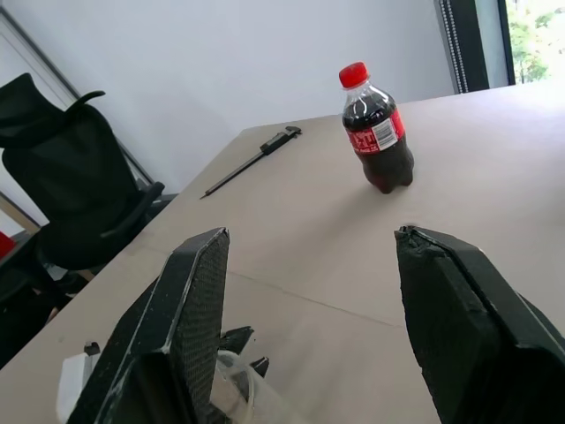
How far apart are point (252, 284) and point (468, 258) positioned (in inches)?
13.68

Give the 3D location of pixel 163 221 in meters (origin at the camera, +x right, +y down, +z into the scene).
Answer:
(-0.231, 0.017, 0.689)

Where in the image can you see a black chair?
(71, 203)

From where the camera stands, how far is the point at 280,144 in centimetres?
65.7

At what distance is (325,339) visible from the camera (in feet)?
0.986

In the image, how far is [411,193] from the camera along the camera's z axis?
385mm

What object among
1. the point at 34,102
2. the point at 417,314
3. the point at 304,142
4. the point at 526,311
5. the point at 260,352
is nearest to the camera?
the point at 526,311

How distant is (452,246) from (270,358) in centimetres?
27.0

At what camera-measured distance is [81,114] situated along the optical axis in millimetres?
941

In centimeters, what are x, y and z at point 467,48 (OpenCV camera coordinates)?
(39.7, -34.9, 72.9)

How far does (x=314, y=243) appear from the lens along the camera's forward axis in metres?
0.404

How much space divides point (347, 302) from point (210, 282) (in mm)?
259

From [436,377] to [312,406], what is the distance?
21.5cm

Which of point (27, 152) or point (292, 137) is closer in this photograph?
point (292, 137)

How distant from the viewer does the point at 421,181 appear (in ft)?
1.284

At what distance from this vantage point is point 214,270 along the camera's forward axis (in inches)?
3.34

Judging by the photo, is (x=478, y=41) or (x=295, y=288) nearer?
(x=295, y=288)

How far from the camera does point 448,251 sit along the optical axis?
0.253 feet
